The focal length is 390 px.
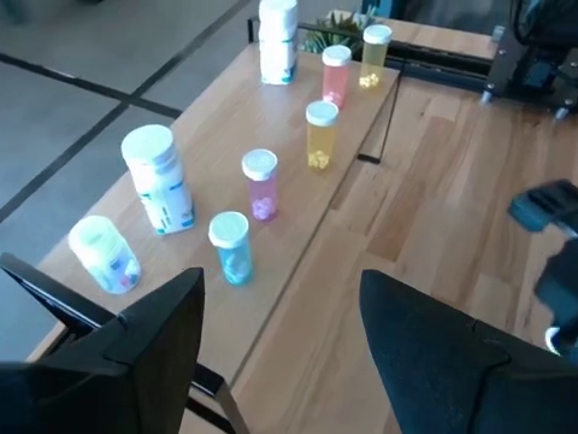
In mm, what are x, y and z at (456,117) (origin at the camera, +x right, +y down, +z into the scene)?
(263, -157, 639)

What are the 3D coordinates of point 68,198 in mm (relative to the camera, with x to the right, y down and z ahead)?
(-984, -84, 1652)

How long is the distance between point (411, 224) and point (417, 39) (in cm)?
44.7

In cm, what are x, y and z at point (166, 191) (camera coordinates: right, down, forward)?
(-9.4, -2.0, 29.1)

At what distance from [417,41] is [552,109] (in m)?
0.268

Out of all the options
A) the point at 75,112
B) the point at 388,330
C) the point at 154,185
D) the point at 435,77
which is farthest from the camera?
the point at 75,112

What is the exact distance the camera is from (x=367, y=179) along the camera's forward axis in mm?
564

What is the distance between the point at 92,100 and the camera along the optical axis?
2126mm

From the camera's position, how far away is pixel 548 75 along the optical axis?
0.617 meters

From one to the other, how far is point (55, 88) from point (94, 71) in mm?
257

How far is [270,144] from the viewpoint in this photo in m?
0.396

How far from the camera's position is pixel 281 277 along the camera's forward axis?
0.996 ft

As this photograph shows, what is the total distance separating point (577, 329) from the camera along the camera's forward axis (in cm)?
28.4

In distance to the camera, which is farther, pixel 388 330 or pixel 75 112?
pixel 75 112

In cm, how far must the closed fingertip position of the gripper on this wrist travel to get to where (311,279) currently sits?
36.4

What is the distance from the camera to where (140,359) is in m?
0.058

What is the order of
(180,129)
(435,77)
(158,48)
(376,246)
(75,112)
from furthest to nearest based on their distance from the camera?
(158,48)
(75,112)
(435,77)
(376,246)
(180,129)

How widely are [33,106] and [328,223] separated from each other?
2.285 metres

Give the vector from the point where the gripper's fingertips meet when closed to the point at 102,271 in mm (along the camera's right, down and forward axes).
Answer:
(-135, 20, 162)

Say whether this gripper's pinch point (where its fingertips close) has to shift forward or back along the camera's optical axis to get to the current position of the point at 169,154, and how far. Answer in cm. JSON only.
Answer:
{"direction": "forward", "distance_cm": 17.0}

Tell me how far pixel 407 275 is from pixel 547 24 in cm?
40.9

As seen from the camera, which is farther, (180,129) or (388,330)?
(180,129)

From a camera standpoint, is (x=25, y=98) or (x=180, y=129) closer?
(x=180, y=129)

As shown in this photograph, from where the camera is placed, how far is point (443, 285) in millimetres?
462

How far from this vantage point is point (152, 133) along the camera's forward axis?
28.6cm

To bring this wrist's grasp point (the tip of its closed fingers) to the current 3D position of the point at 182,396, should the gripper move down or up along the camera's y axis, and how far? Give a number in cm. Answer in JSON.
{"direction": "down", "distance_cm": 1.9}

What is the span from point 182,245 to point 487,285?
0.348 m
